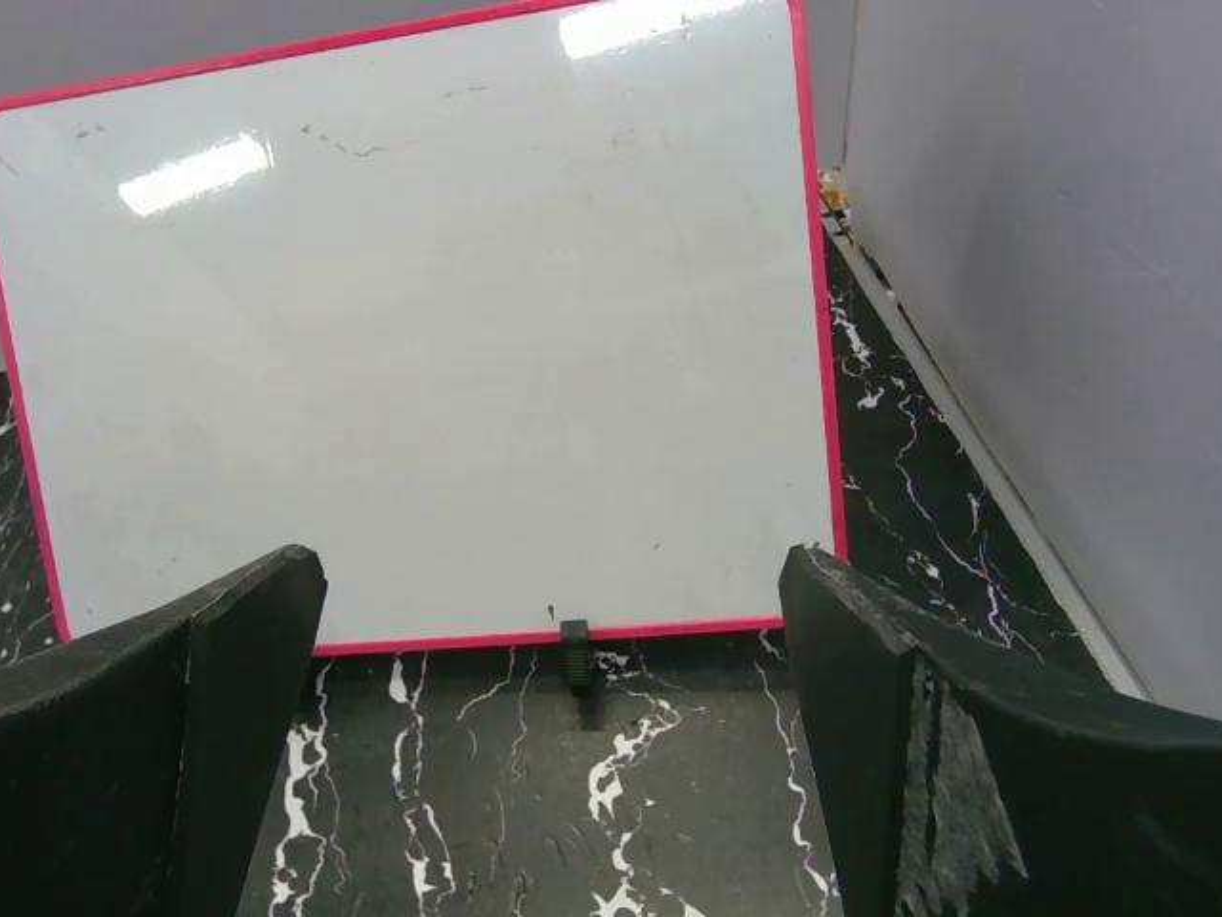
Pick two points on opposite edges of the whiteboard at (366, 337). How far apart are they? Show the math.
Physical span ≈ 40.9 cm
Endpoints: (10, 366), (823, 300)
Span in pixels = √((823 − 10)² + (366 − 300)²) = 816 px
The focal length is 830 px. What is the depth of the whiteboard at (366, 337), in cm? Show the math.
Distance = focal length × physical span / span in pixels = 830 × 40.9 / 816 = 41.6 cm
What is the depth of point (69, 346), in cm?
42.0
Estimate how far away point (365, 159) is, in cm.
38.5
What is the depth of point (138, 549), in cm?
43.1
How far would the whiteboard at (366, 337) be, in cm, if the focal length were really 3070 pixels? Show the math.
Distance = focal length × physical span / span in pixels = 3070 × 40.9 / 816 = 153.9 cm
